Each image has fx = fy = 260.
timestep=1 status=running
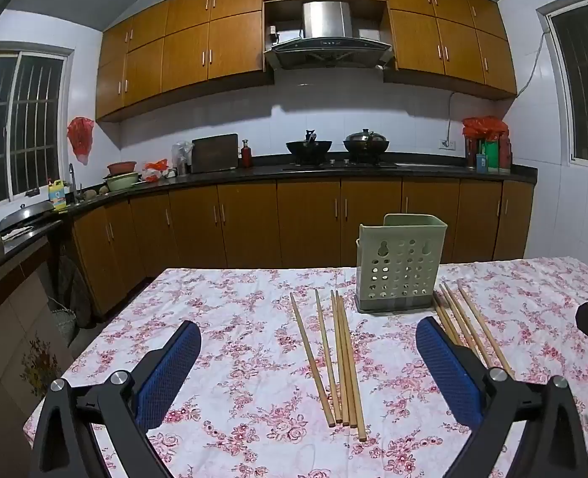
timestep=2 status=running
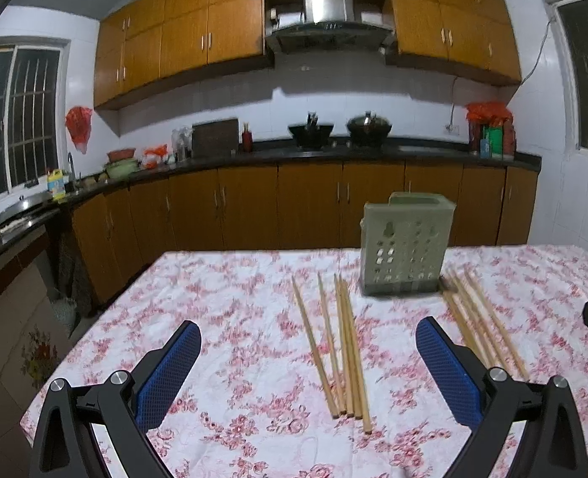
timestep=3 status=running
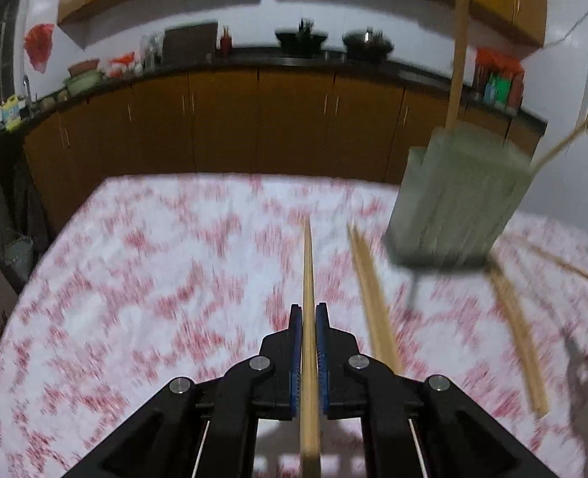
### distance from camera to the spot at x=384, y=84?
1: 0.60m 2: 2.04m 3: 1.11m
3

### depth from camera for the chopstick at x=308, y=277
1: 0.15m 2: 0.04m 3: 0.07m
1

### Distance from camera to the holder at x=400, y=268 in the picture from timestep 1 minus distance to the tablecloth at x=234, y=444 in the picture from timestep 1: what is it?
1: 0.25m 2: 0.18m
2

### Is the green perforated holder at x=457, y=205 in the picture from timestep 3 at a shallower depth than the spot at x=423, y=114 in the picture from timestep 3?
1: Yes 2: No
1

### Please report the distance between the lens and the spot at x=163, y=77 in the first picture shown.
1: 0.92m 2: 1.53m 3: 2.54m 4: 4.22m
2

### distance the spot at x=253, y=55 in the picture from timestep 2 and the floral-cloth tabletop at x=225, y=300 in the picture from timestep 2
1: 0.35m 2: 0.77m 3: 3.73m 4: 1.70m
4

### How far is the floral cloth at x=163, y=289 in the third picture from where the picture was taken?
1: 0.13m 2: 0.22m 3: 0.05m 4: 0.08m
2

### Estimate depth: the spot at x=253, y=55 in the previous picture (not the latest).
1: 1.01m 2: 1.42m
2

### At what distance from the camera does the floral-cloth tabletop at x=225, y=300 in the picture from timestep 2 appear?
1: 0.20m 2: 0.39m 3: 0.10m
2

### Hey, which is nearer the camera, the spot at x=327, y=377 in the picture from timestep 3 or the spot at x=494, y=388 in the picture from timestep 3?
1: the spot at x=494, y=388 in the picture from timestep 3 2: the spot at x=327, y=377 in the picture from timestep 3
2

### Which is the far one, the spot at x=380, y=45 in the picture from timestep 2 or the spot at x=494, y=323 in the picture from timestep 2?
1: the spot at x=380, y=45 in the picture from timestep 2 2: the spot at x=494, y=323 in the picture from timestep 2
1

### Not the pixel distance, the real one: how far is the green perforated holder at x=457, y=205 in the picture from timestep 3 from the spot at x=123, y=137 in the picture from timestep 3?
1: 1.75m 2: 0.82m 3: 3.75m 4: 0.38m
1

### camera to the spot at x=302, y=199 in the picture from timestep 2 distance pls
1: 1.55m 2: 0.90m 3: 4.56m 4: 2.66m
1

